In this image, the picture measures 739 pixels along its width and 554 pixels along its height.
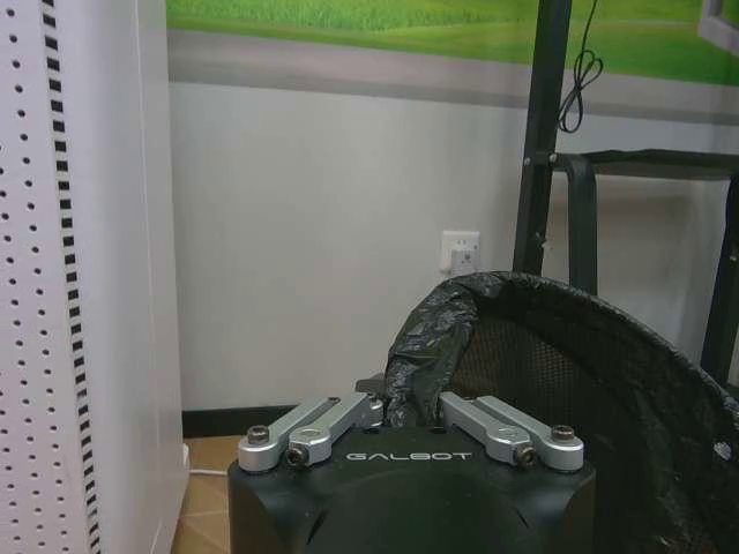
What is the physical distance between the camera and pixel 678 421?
0.860ft

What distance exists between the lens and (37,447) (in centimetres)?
36.5

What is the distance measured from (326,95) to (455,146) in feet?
0.909

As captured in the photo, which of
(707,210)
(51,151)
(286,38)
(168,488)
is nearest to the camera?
(51,151)

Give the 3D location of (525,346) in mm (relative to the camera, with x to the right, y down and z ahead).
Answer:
(97, 40, 284)

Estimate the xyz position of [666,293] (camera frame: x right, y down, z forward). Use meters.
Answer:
(0.726, 0.025, 1.104)

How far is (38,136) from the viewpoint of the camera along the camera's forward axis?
323mm

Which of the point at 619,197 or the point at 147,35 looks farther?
the point at 619,197

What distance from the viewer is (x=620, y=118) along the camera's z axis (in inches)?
38.88

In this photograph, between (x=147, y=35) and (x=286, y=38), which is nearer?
(x=147, y=35)

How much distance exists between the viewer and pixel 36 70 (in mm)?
315

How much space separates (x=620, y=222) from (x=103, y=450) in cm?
107.3

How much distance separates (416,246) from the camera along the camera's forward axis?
0.952m

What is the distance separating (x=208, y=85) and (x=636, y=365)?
2.665 ft

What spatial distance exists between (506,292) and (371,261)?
680 millimetres

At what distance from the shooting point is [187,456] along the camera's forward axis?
71.4 cm

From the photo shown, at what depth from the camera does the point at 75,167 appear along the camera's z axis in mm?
339

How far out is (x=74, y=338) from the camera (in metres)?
0.358

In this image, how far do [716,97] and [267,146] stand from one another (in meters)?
1.012

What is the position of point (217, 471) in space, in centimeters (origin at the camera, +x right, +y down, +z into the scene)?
(-28.1, 34.5, 82.8)

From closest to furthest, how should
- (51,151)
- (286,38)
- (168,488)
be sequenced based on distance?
1. (51,151)
2. (168,488)
3. (286,38)

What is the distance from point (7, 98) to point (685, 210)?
125.4 cm
